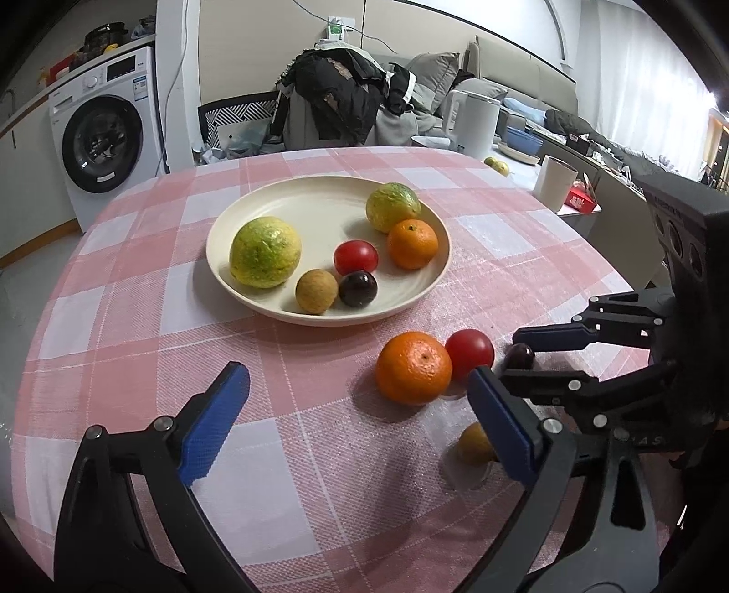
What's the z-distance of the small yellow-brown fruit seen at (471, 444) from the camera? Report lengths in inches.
4.3 inches
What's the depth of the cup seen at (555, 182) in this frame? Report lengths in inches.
20.7 inches
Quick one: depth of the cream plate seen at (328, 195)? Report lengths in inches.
11.3 inches
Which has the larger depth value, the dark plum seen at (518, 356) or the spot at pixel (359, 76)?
the spot at pixel (359, 76)
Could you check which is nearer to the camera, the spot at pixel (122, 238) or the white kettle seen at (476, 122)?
the spot at pixel (122, 238)
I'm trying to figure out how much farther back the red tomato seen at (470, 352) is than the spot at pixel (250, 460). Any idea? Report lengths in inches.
1.2 inches
